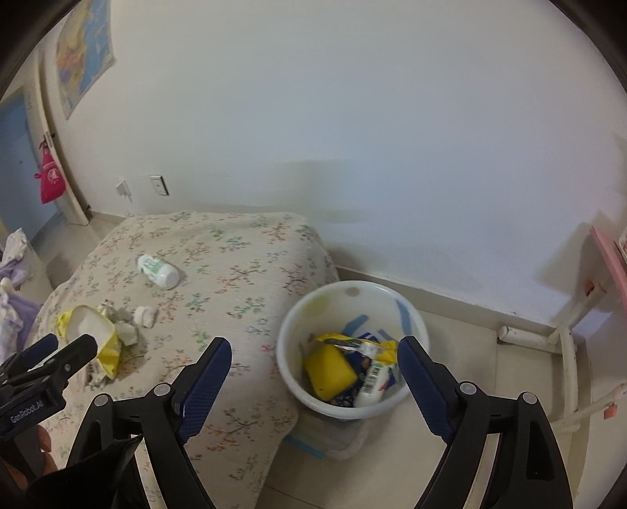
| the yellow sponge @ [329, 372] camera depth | 329 millimeters |
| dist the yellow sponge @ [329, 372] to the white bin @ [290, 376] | 90 millimeters |
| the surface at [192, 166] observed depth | 614 millimeters |
